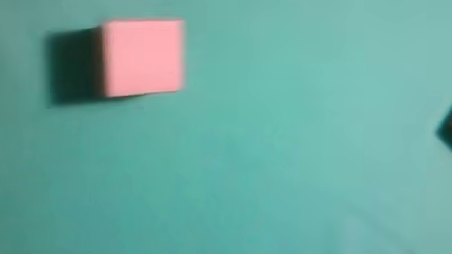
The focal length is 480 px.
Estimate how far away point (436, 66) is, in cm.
31.6
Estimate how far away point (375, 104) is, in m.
0.300
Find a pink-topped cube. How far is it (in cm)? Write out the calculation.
Pixel: (143, 49)
Edges: (103, 59), (182, 55)
Size in pixels = sqrt((182 - 103)^2 + (59 - 55)^2) = 79 px
Physical size ≈ 3.4 cm
Distance = focal length * physical size / size in pixels = 480 * 3.4 / 79 = 20.7 cm
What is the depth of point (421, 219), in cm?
32.5
